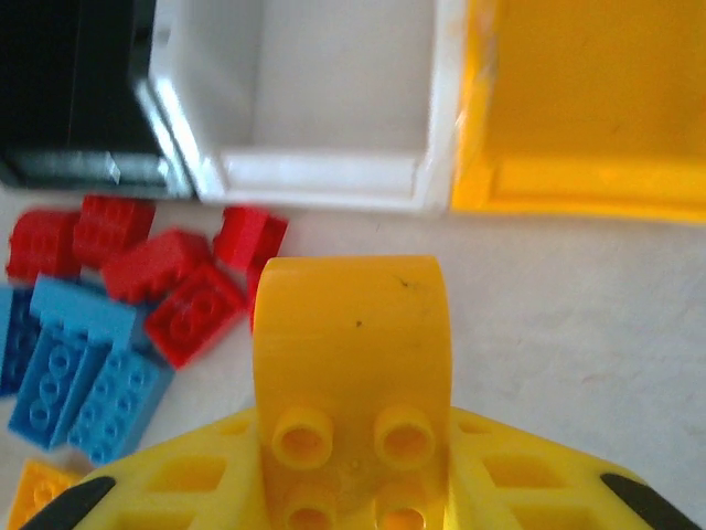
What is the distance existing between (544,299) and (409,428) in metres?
0.17

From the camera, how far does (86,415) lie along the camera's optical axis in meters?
0.24

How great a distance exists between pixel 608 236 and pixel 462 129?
10.4 cm

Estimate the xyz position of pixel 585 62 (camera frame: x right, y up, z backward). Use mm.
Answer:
(118, 101, -213)

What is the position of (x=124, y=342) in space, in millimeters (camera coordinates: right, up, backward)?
(-116, -39, -223)

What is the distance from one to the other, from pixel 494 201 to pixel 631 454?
0.457 feet

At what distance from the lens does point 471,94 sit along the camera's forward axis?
15.1cm

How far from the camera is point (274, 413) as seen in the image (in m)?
0.07

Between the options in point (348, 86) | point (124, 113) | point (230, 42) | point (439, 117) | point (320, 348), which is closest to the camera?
point (320, 348)

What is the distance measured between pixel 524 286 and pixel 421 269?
16.0cm

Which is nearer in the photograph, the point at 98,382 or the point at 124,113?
the point at 98,382

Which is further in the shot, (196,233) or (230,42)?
(196,233)

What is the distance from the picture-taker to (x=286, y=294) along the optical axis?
0.07 metres

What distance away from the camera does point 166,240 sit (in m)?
0.22

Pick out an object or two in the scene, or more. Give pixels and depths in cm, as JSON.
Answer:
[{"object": "yellow-orange lego", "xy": [353, 331], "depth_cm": 7.0}, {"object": "white bin", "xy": [332, 179], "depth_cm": 19.7}, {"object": "yellow-orange bin", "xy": [574, 187], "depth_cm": 17.7}]

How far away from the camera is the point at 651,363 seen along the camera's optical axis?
205 mm

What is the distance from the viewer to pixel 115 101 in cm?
25.8

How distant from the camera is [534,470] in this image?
69 mm
